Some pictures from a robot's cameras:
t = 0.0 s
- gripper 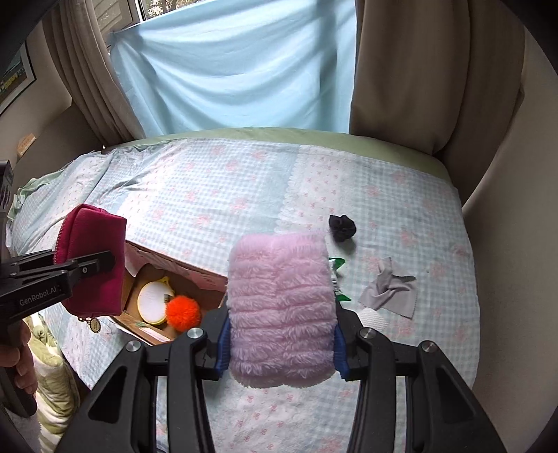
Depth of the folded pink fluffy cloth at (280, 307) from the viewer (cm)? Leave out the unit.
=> 8.2
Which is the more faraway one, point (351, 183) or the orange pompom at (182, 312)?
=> point (351, 183)
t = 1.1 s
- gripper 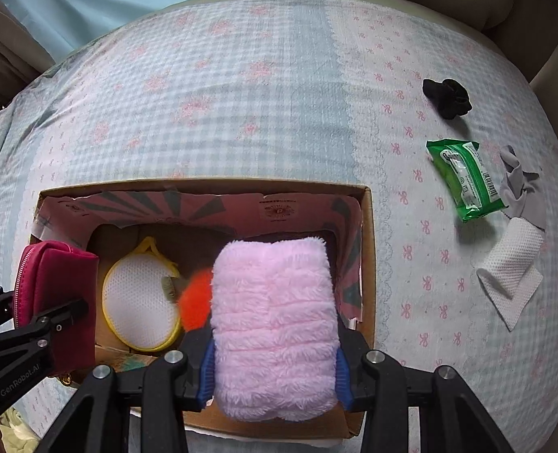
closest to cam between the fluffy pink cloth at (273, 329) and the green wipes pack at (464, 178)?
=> fluffy pink cloth
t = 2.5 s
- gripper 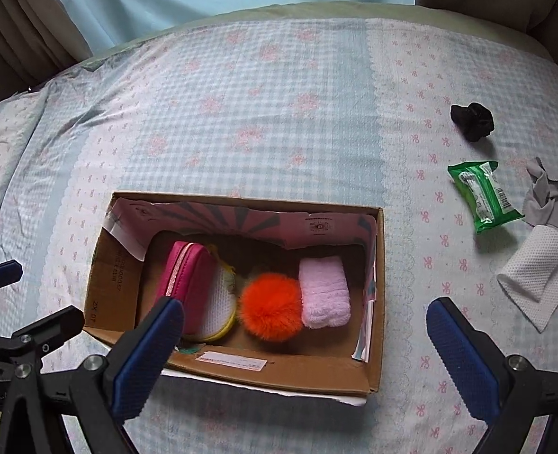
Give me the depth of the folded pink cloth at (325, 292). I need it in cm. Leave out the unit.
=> 29.1
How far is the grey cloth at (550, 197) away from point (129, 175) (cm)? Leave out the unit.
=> 68.3
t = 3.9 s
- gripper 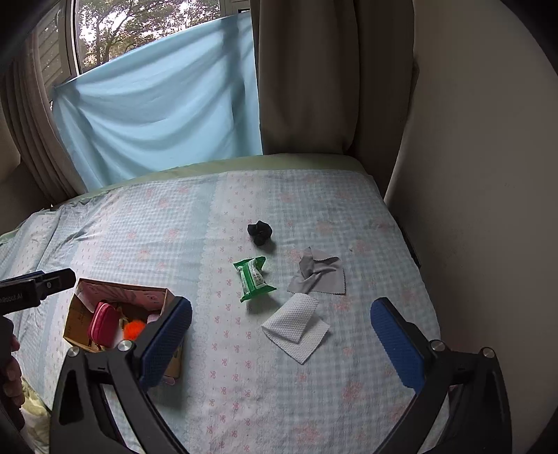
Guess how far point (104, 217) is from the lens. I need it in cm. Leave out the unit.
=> 64.8
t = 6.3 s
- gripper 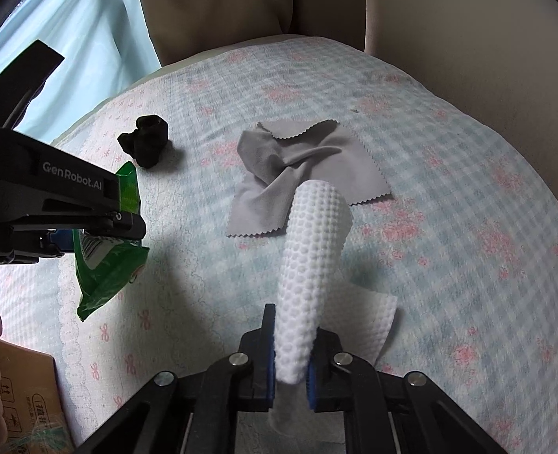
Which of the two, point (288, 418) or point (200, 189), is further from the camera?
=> point (200, 189)
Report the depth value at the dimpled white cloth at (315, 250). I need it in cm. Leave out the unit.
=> 9.2
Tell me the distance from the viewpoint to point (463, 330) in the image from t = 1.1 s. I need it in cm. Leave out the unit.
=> 20.5
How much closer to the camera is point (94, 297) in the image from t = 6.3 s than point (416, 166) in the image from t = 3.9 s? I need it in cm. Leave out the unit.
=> 54.0
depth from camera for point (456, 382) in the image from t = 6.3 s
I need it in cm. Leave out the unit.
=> 9.5
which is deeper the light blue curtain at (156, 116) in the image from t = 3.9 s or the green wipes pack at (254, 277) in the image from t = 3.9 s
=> light blue curtain
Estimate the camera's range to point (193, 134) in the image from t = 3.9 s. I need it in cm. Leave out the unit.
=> 91.1
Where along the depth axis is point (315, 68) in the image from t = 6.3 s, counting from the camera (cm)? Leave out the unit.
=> 30.6
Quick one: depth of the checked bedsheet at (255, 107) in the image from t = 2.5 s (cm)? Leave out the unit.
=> 44.8
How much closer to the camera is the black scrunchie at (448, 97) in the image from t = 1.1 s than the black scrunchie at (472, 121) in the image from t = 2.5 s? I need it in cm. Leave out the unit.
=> 9.4
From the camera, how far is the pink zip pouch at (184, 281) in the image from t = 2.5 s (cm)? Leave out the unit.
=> 28.1
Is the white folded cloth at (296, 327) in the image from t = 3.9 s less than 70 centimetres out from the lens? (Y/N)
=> Y.
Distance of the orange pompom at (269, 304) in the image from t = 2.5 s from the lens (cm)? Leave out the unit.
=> 28.7
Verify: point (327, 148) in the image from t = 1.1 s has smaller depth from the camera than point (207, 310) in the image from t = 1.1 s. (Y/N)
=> N.
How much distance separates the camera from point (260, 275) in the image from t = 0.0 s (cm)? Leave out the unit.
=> 8.8
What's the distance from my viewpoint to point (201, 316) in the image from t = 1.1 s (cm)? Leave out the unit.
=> 17.9
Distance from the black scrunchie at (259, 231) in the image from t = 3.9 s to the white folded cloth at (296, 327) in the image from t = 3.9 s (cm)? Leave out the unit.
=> 23.6
